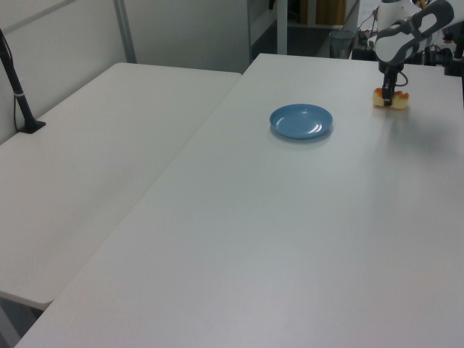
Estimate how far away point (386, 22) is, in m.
1.239
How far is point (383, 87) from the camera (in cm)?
136.9
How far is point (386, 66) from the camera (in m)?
1.345
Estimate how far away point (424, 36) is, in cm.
107.3
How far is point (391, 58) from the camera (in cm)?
117.6
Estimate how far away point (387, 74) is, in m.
1.361
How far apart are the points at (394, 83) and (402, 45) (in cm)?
27.5
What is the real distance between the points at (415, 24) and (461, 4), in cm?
11.1
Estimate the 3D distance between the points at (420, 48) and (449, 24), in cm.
16.1
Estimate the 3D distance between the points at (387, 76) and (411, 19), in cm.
29.8
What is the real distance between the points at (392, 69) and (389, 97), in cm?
9.2
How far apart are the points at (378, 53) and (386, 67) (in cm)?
16.2
